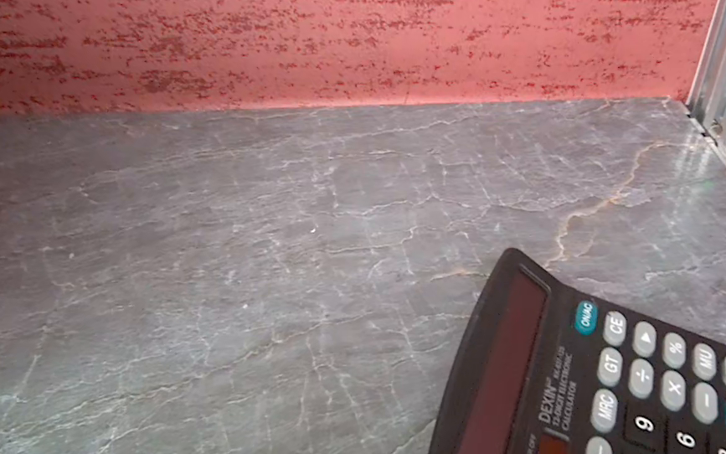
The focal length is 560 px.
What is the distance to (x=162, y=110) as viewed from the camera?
18.48 inches

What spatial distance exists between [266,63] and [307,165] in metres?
0.114

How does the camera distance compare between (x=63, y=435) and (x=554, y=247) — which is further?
(x=554, y=247)

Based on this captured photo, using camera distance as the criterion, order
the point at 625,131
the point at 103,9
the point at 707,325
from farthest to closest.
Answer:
1. the point at 103,9
2. the point at 625,131
3. the point at 707,325

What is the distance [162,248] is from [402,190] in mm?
145

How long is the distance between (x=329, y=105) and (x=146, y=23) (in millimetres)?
144

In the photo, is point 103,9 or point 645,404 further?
point 103,9

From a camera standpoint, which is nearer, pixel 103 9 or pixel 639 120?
pixel 639 120

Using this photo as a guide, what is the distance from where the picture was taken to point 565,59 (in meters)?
0.460

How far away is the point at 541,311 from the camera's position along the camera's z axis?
0.253 m

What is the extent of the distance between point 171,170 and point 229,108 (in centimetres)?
10.9

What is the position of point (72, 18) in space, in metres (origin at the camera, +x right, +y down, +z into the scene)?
(-0.205, -0.143, 0.459)

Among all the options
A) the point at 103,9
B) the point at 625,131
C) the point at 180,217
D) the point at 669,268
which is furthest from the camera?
the point at 103,9

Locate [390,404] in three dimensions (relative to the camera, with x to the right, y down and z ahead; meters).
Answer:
(0.015, 0.075, 0.262)

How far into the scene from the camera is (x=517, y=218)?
0.346 meters

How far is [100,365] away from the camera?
0.296m

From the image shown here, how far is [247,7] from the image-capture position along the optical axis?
1.463ft

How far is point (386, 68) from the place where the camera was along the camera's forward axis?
0.472 meters

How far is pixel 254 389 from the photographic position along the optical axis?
0.908 feet

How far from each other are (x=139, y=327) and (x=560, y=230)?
237 mm

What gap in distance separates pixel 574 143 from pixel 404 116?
5.26 inches

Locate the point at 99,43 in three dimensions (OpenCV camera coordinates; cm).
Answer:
(-19.2, -13.1, 47.1)

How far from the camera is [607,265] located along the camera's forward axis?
0.309 metres
